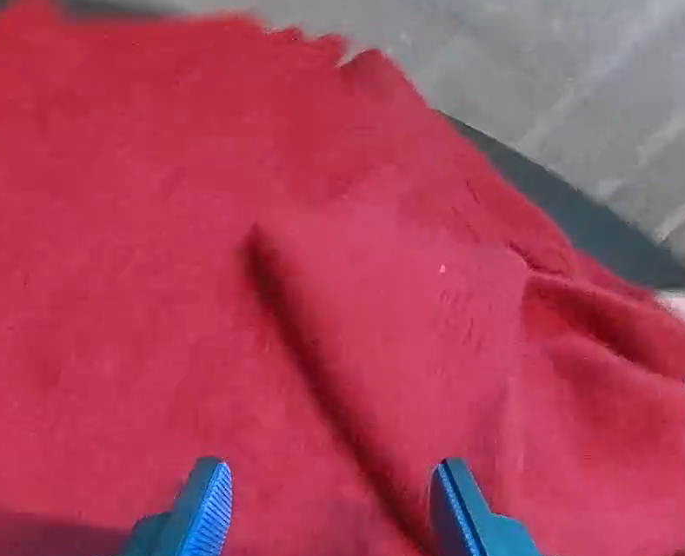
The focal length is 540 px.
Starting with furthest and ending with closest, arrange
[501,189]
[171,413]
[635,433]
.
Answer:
[501,189], [635,433], [171,413]

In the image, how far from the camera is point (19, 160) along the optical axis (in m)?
0.177

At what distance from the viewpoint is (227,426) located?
0.155 m

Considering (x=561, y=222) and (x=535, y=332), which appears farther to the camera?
(x=561, y=222)

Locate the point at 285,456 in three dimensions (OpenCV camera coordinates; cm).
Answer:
(-1.7, 5.4, 15.7)

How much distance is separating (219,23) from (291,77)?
2.39 inches

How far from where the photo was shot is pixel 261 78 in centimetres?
27.8

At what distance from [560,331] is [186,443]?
0.181 m

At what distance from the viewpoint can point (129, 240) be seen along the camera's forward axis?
17.9 centimetres

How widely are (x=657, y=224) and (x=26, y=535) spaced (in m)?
0.932

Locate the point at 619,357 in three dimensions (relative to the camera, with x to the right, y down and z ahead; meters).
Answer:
(0.134, 0.036, 0.234)

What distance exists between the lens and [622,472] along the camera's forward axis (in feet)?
0.664

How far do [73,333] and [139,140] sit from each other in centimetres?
9.5

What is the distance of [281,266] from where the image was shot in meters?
0.187

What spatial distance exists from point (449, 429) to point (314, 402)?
0.046 metres

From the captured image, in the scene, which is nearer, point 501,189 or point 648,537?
point 648,537

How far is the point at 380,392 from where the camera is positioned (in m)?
0.172

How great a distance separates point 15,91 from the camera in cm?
19.4

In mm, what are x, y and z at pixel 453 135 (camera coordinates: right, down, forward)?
(69, -90, 323)

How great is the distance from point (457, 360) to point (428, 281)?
36mm

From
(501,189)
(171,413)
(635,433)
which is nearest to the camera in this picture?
(171,413)

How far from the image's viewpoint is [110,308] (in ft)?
0.531

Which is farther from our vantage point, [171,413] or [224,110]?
[224,110]
